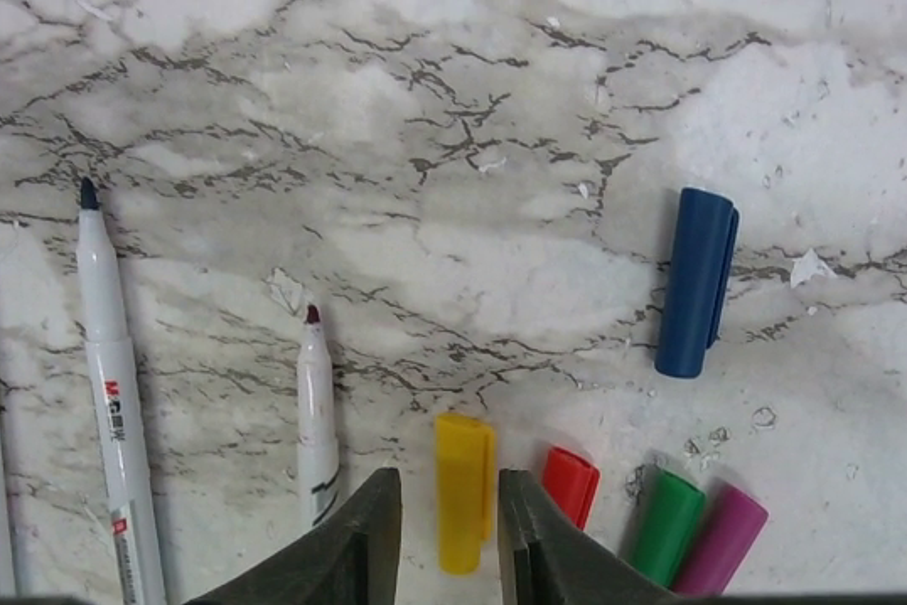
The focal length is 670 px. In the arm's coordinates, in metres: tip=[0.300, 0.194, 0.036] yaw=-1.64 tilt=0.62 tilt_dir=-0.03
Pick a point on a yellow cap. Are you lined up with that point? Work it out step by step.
Yellow cap: pixel (464, 439)
Going straight down, the gripper lands at: (453, 457)
Gap right in the picture ≈ 0.003 m
Gap up in the picture ≈ 0.005 m
Picture right, in the arm's axes = (cos(yaw), sin(yaw)) = (cos(-1.64), sin(-1.64)) = (-0.069, -0.998)
Picture up, in the arm's axes = (-sin(yaw), cos(yaw)) = (0.998, -0.069)
Move = gap right * picture right + gap up * picture up = 0.003 * (-0.069, -0.998) + 0.005 * (0.998, -0.069) = (0.005, -0.003) m
Target = tip + move = (0.300, 0.194) + (0.005, -0.003) = (0.305, 0.191) m
Length of the move = sqrt(0.005^2 + (-0.003)^2) = 0.006 m
Lined up (within 0.02 m)? 0.006 < 0.02, so yes
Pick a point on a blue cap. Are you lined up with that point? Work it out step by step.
Blue cap: pixel (707, 223)
Going straight down, the gripper lands at: (453, 457)
Gap right in the picture ≈ 0.055 m
Gap up in the picture ≈ 0.056 m
Picture right, in the arm's axes = (cos(yaw), sin(yaw)) = (cos(-1.64), sin(-1.64)) = (-0.069, -0.998)
Picture up, in the arm's axes = (-sin(yaw), cos(yaw)) = (0.998, -0.069)
Move = gap right * picture right + gap up * picture up = 0.055 * (-0.069, -0.998) + 0.056 * (0.998, -0.069) = (0.052, -0.059) m
Target = tip + move = (0.300, 0.194) + (0.052, -0.059) = (0.352, 0.135) m
Length of the move = sqrt(0.052^2 + (-0.059)^2) = 0.079 m
Lined up (within 0.02 m)? 0.079 >= 0.02, so no
